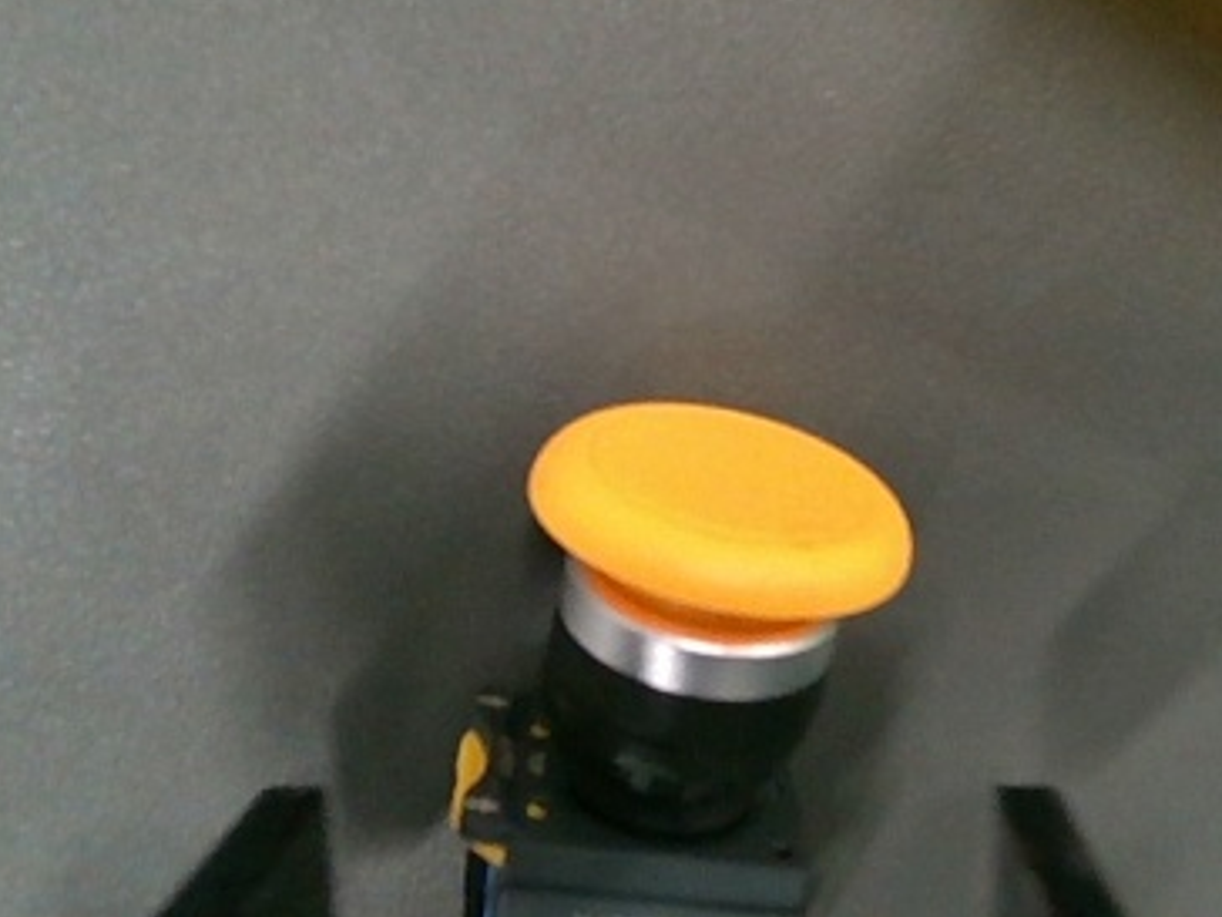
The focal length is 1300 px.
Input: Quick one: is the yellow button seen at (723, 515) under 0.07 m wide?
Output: yes
